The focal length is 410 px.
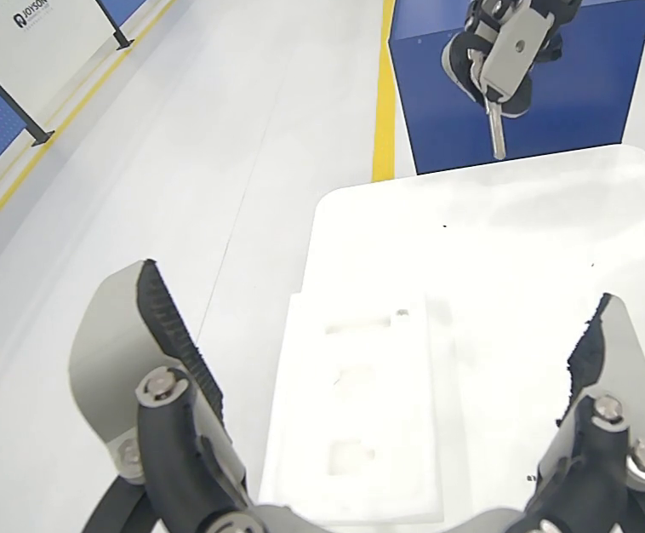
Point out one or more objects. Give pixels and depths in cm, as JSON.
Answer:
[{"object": "blue cabinet", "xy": [596, 72], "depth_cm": 60.9}]

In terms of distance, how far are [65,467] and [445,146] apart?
1.52m

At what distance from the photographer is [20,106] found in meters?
3.12

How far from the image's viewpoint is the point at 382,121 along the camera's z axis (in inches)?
77.49

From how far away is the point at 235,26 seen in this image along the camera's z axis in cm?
339.5

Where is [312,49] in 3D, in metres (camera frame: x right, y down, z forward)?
(-0.064, -1.406, 2.687)

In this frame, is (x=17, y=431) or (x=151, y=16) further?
(x=151, y=16)

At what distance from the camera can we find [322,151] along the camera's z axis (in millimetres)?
1965

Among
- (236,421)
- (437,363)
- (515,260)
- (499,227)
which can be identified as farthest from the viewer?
(236,421)

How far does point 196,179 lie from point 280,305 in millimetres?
1021

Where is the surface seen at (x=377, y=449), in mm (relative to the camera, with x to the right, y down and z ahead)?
(61, 207, 449)

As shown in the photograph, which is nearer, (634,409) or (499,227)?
(634,409)

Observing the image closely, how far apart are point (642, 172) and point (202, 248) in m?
1.60

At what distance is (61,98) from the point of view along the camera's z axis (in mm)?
3546

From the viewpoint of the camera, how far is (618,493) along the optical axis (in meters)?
0.06

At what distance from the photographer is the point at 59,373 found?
5.468 ft

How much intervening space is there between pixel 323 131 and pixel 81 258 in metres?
1.31

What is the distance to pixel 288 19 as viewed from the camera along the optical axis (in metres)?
3.15
